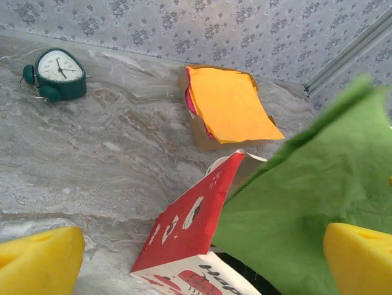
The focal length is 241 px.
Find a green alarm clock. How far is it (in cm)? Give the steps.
Pixel: (57, 73)
Opposite edges: (40, 95), (76, 59)
Span in the image = √((76 − 40)² + (95 − 59)²) = 51 px
Real span ≈ 9.6 cm
Distance from the camera = focal length × real span / span in the image = 241 × 9.6 / 51 = 45.4 cm
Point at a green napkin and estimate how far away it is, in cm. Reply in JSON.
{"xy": [306, 209], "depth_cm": 25.0}
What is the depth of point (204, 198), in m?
0.244
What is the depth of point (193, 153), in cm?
53.9
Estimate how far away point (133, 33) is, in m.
0.586
